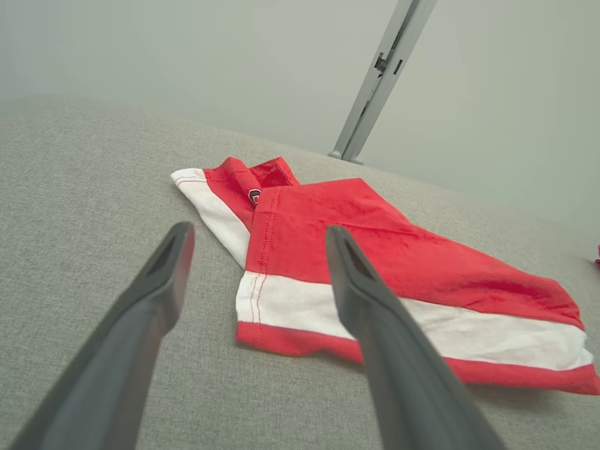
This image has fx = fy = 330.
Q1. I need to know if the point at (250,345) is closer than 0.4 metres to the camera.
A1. Yes.

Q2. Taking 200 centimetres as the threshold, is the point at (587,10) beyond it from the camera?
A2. No.

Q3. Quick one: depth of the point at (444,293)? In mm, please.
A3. 258 millimetres.

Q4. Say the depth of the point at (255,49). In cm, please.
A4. 75.4 centimetres.

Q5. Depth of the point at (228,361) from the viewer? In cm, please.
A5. 21.0 centimetres.

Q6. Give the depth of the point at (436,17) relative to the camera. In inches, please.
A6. 30.2 inches.

